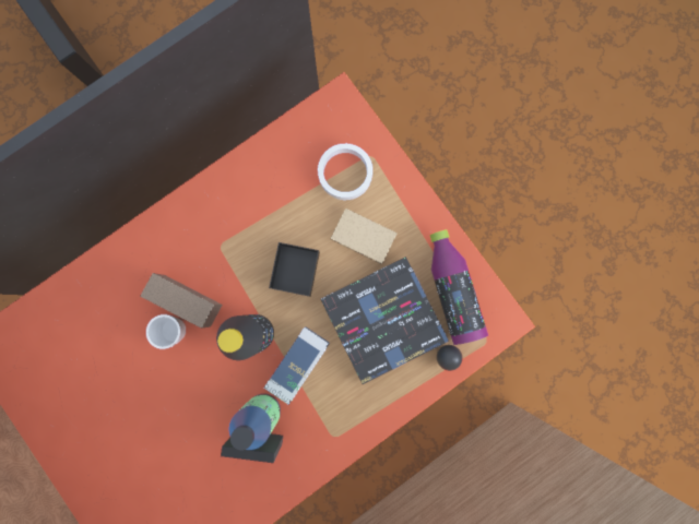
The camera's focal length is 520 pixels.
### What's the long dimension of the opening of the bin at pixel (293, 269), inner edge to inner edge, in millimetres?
75

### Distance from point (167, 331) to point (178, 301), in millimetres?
82

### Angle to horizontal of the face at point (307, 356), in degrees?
0

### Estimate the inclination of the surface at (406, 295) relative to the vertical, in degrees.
90

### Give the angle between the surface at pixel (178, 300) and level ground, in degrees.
0

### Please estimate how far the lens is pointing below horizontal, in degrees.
85

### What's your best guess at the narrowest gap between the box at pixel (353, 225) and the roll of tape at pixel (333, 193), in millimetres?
17

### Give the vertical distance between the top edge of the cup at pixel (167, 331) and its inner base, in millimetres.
47

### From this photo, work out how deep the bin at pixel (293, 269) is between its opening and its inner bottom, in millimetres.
34

